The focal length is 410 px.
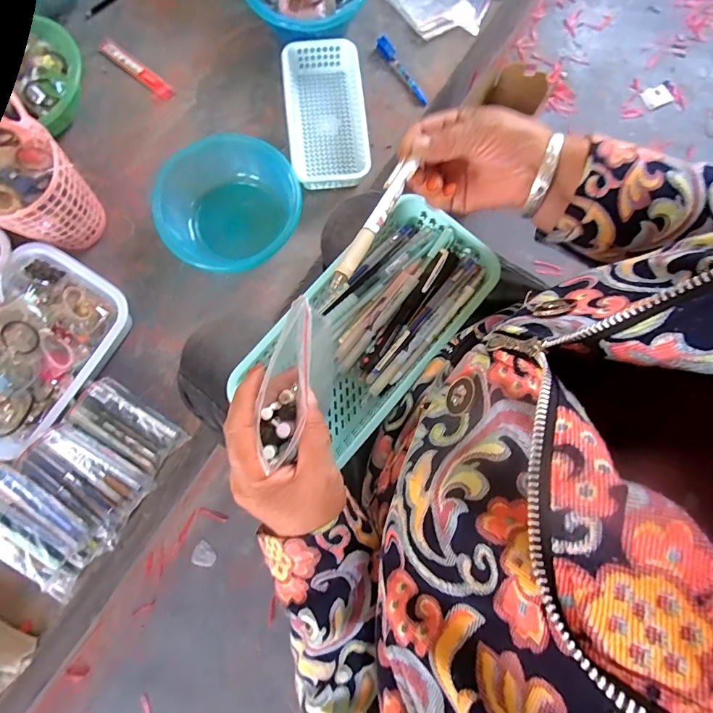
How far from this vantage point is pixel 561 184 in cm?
31.6

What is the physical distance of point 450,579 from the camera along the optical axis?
193 mm

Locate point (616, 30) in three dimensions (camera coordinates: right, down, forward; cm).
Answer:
(65.3, -82.1, 102.4)

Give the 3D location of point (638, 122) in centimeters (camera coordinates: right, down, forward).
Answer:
(68.2, -56.4, 98.3)

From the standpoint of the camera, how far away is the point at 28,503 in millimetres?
520

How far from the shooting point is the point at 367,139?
731 mm

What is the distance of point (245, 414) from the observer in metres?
0.250

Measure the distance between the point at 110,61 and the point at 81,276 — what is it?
0.462 meters

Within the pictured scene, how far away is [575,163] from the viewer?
12.04 inches

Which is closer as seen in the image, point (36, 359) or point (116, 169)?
point (36, 359)

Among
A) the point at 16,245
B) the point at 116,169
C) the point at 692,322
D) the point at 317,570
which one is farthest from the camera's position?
the point at 116,169

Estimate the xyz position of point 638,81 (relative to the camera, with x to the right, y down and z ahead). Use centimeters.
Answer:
(68.7, -66.9, 99.1)

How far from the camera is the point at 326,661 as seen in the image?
0.265 m

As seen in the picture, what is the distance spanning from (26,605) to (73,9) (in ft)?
3.413

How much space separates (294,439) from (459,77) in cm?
89.7

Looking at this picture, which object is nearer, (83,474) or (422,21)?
(83,474)

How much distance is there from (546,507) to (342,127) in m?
0.781

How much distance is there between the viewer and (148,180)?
74.1 cm

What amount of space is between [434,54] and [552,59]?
1.436 ft

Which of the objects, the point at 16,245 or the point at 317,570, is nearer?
the point at 317,570

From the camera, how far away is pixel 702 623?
113mm

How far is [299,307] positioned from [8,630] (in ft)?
2.351

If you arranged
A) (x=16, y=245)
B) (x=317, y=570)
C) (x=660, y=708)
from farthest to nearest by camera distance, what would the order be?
(x=16, y=245) > (x=317, y=570) > (x=660, y=708)
